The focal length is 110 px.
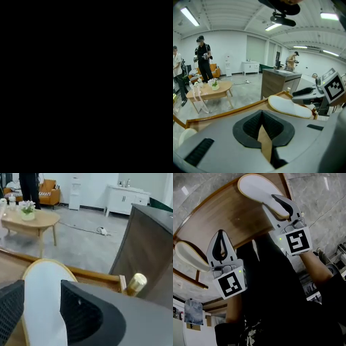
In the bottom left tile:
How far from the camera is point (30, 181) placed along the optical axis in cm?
129.3

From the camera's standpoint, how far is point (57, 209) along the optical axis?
267.0 cm

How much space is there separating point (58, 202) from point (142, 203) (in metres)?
2.28

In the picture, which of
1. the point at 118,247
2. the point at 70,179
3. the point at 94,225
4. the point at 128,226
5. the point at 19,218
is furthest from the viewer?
the point at 70,179

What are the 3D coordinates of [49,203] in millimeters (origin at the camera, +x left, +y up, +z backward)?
(882, 1436, -2512)

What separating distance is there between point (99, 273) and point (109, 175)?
3.22 metres

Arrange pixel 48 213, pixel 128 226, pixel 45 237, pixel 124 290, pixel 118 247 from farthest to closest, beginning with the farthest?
pixel 118 247
pixel 45 237
pixel 48 213
pixel 128 226
pixel 124 290

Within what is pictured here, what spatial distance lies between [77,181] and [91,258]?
7.064ft

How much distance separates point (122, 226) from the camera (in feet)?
8.00

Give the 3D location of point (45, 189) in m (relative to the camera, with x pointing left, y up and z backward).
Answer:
(1.031, 1.927, -2.520)

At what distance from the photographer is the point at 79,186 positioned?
2.49 m

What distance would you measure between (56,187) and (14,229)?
2.56 metres

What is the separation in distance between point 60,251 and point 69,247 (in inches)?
6.05

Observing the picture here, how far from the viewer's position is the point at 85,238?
1765mm

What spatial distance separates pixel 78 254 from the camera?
1.42m

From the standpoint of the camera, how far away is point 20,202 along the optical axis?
2.586ft

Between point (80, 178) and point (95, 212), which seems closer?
point (80, 178)

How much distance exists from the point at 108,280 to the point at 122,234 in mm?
2063

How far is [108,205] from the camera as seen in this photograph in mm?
2691

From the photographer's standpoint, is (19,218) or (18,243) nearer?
(19,218)

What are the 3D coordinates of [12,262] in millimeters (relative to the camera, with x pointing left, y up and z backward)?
(165, -14, -222)

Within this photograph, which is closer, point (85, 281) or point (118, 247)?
point (85, 281)

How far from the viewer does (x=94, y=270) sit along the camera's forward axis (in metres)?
1.29
